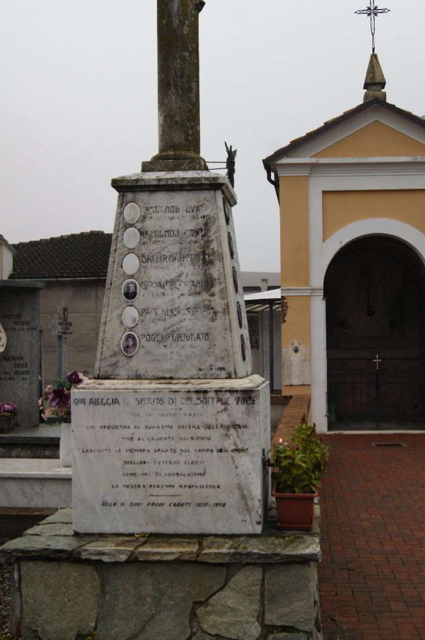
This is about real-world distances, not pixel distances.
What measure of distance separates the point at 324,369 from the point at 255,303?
17.7 ft

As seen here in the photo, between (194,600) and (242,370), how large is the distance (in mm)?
1230

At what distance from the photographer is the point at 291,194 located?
14.9m

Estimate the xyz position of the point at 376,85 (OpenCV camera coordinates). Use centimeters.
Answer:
(398, -567, 1758)

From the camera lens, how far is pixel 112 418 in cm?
391

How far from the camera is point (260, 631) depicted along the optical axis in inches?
139

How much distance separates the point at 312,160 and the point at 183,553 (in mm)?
12111

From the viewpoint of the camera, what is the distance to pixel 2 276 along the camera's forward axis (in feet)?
71.3

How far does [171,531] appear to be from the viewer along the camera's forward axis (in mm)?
3855

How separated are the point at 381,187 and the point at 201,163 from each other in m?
11.2

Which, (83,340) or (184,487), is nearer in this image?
(184,487)

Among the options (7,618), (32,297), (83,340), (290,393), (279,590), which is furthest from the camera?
(83,340)

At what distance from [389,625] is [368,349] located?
12323mm

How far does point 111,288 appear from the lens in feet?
13.8

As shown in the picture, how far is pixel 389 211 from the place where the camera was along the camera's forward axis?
1478 centimetres

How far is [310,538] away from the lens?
12.3 feet

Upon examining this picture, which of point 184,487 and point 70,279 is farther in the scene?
point 70,279

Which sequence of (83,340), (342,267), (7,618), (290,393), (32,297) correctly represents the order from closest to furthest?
(7,618) → (32,297) → (290,393) → (342,267) → (83,340)

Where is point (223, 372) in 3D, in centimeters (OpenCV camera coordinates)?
(6, 29, 401)

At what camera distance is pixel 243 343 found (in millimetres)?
4374

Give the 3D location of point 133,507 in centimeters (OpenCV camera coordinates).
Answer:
(-42, 99, 389)

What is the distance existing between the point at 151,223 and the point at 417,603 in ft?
10.9

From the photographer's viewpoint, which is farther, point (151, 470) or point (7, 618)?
point (7, 618)
